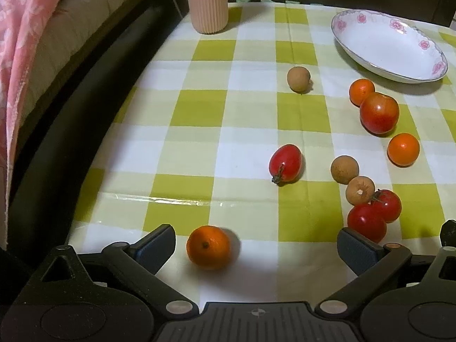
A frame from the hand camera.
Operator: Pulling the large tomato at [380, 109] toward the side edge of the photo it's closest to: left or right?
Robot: right
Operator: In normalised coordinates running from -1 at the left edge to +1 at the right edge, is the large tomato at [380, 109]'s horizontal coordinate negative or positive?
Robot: positive
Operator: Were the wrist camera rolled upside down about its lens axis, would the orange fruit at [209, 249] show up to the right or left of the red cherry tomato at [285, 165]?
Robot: right
